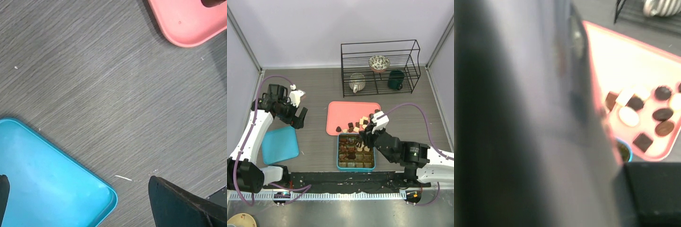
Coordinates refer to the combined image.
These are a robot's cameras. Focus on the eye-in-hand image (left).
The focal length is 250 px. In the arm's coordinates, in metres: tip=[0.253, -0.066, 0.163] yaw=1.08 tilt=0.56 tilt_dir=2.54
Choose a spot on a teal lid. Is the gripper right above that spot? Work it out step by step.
Teal lid: pixel (27, 197)
Going straight down, the gripper lands at: (70, 125)
Error right in the picture: about -0.058 m
Error up in the picture: about -0.095 m
Picture right, in the arm's axes = (cos(yaw), sin(yaw)) = (cos(1.08), sin(1.08)) = (0.471, 0.882)
Picture up, in the arm's axes = (-sin(yaw), cos(yaw)) = (-0.882, 0.471)
Move = error right * picture right + error up * picture up = -0.058 * (0.471, 0.882) + (-0.095) * (-0.882, 0.471) = (0.056, -0.096) m
Target = tip + move = (0.253, -0.066) + (0.056, -0.096) = (0.309, -0.162) m
Distance to move = sqrt(0.056^2 + (-0.096)^2) = 0.111 m
Lined up (within 0.02 m)? 0.111 >= 0.02, so no
